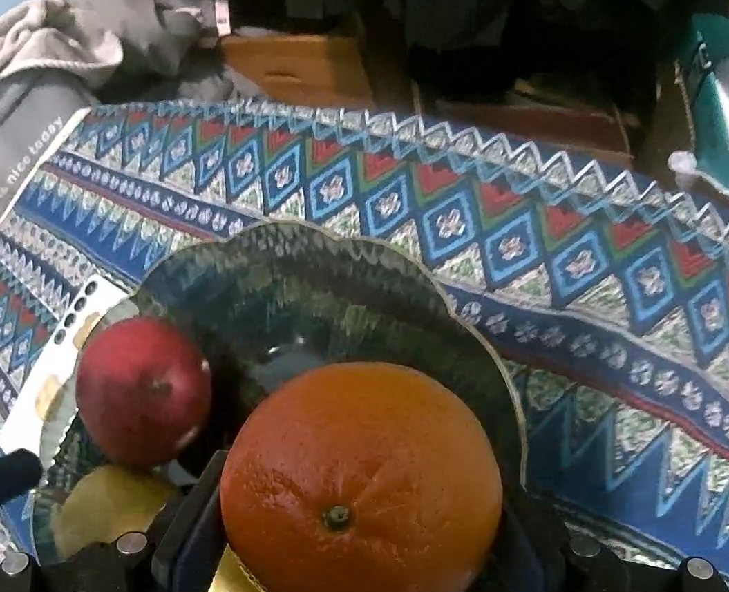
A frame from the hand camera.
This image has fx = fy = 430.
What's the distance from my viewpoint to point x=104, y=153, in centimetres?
32.2 cm
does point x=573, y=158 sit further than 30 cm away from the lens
nope
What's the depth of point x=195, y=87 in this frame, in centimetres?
68.5 cm
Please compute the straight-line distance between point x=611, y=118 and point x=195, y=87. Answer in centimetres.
69.2 cm
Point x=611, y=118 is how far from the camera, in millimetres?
495 mm
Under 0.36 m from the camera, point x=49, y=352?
yep
